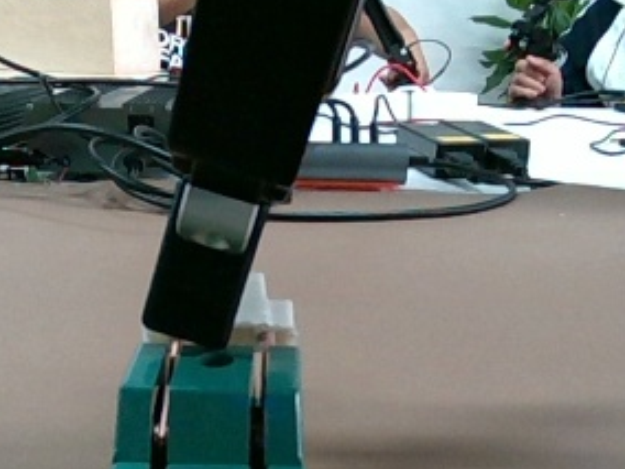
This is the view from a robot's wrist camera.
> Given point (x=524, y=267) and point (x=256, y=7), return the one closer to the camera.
point (x=256, y=7)
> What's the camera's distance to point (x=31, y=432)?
~26 centimeters
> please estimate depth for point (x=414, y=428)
~28 centimeters
